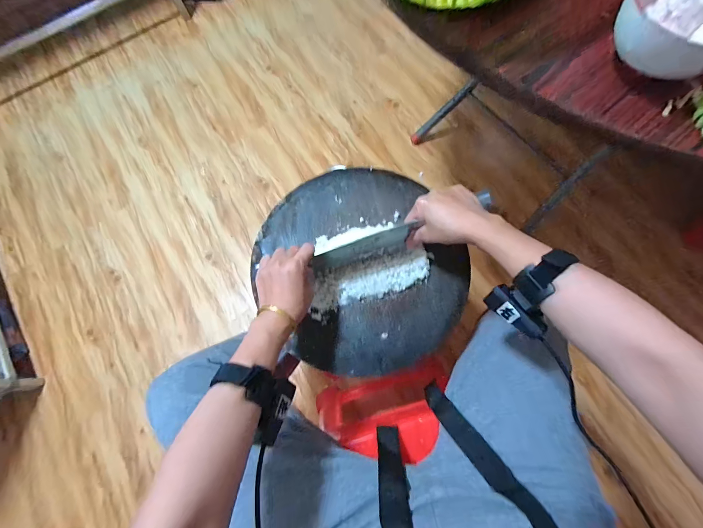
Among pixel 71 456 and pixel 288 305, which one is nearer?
pixel 288 305

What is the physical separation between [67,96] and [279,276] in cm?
159.4

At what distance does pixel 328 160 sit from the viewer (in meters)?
1.154

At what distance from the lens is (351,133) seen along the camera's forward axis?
117.3 cm

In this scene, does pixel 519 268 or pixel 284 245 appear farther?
pixel 284 245

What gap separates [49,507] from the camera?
87.1 centimetres

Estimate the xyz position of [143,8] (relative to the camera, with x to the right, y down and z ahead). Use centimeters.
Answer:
(-94.8, -116.1, 141.5)

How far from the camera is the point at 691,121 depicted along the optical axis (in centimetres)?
29.6

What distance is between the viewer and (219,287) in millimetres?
1009

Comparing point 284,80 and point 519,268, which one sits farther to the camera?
point 284,80

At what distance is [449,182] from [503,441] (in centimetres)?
89.7

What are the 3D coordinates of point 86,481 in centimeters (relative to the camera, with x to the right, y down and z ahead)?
(-75.3, 61.9, 88.3)

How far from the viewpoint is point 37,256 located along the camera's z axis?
106.6 cm

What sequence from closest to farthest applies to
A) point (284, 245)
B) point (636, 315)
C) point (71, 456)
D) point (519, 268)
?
point (636, 315) → point (519, 268) → point (284, 245) → point (71, 456)

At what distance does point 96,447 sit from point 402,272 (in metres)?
1.042

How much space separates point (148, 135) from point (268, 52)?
598 mm

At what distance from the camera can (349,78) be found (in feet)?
4.133

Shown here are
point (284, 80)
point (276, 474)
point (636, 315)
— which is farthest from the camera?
point (284, 80)

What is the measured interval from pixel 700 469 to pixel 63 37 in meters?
2.214

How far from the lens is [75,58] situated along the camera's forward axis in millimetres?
1363

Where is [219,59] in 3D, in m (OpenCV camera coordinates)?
(-0.556, -0.858, 1.304)

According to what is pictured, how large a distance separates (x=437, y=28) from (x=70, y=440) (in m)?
1.334

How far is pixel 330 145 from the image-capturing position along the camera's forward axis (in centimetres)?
116.6
